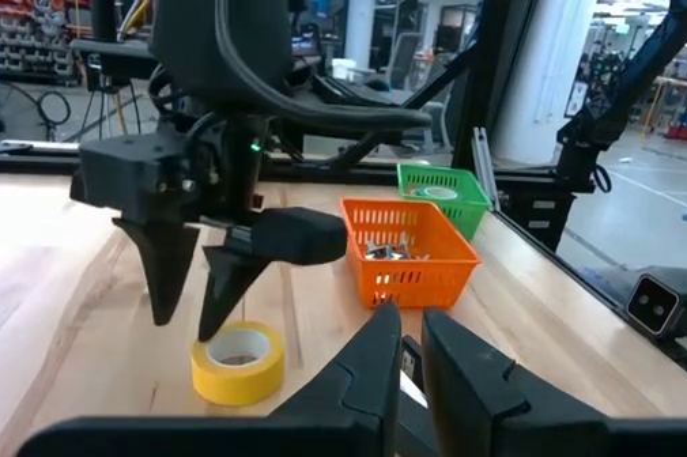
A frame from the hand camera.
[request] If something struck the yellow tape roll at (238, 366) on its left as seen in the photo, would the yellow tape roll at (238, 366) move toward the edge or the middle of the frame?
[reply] The middle.
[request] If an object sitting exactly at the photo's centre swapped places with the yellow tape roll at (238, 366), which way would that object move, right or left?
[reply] Left.
